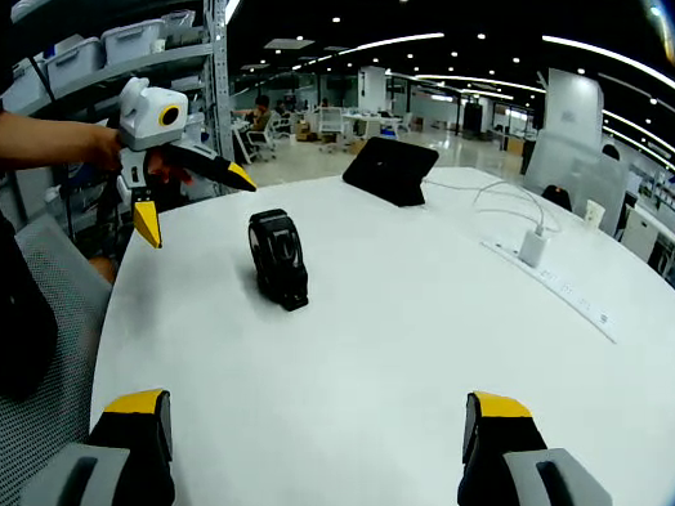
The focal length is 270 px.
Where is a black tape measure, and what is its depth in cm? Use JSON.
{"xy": [273, 236], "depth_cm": 27.8}
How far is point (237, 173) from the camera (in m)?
0.29
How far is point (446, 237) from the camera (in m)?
0.42
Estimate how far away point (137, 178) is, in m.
0.23
